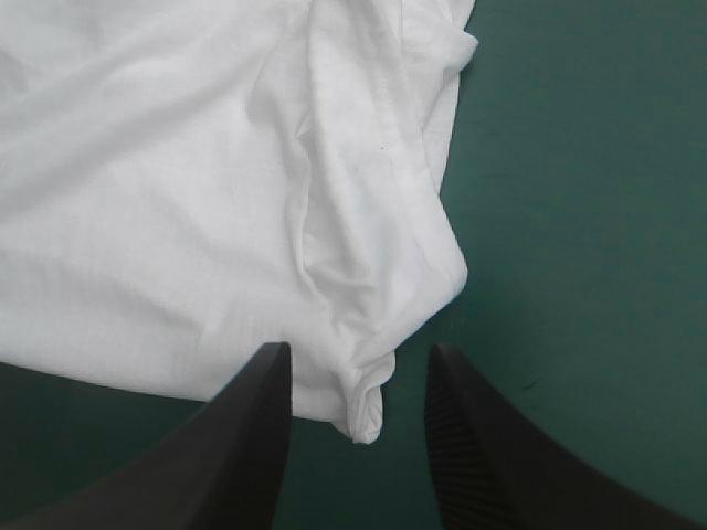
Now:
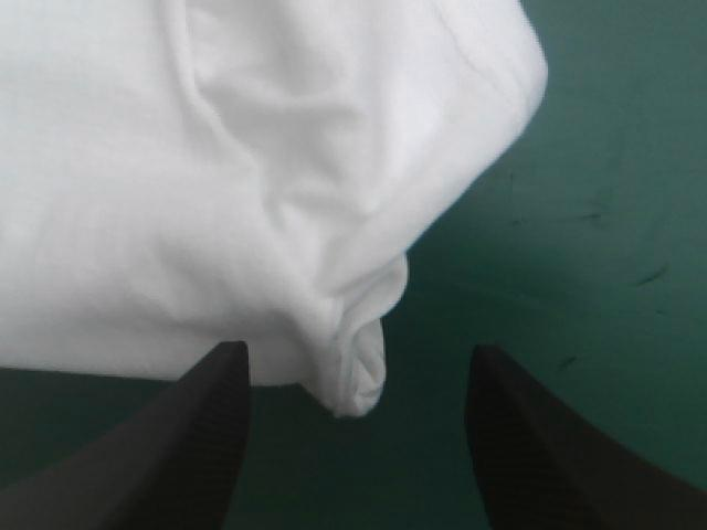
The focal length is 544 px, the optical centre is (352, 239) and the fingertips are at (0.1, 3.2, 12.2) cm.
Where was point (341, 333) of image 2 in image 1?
[360, 387]
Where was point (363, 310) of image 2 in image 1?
[372, 380]
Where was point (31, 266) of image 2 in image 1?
[218, 343]
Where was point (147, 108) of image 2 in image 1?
[280, 274]
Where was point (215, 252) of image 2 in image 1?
[307, 342]
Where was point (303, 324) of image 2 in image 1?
[343, 379]
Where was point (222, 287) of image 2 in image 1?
[309, 359]
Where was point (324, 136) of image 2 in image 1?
[359, 295]
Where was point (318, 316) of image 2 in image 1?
[350, 376]
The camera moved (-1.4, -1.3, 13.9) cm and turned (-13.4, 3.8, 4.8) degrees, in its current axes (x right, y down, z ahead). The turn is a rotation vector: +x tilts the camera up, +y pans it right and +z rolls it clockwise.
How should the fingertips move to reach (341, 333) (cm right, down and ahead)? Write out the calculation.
Same point in image 1: (360, 387)
Lens distortion: small
Corrected for the turn = (360, 387) rotated by (13.4, -3.8, -4.8) degrees = (331, 257)
Disparity in y = 257 - 333 = -76 px
Pixels from centre = 257 - 239 = 18 px
Depth = (focal length * move down - pixels from centre * move ahead) / disparity = (544 * (-1.3) - 18 * 13.9) / (-76) = (-707.2 - 250.2) / (-76) = -957.4 / (-76) = 12.6 cm
Right of the camera = (x - centre x) * depth / focal length = (341 - 352) * 12.6 / 544 = -0.3 cm
Down from the camera = (y - centre y) * depth / focal length = (333 - 239) * 12.6 / 544 = 2.2 cm
Offset = (right, down, depth) - fingertips = (-0.3, 2.2, 12.6) - (0.1, 3.2, 12.2) = (-0.4, -1.0, 0.4) cm
Would the fingertips close on that exact spot? maybe
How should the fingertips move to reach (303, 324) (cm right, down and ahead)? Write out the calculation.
Same point in image 1: (343, 379)
Lens distortion: small
Corrected for the turn = (343, 379) rotated by (13.4, -3.8, -4.8) degrees = (314, 251)
Disparity in y = 251 - 324 = -73 px
Pixels from centre = 251 - 239 = 12 px
Depth = (focal length * move down - pixels from centre * move ahead) / disparity = (544 * (-1.3) - 12 * 13.9) / (-73) = (-707.2 - 166.8) / (-73) = -874 / (-73) = 12.0 cm
Right of the camera = (x - centre x) * depth / focal length = (303 - 352) * 12.0 / 544 = -1.1 cm
Down from the camera = (y - centre y) * depth / focal length = (324 - 239) * 12.0 / 544 = 1.9 cm
Offset = (right, down, depth) - fingertips = (-1.1, 1.9, 12.0) - (0.1, 3.2, 12.2) = (-1.2, -1.3, -0.2) cm
Would the fingertips close on that exact spot? maybe
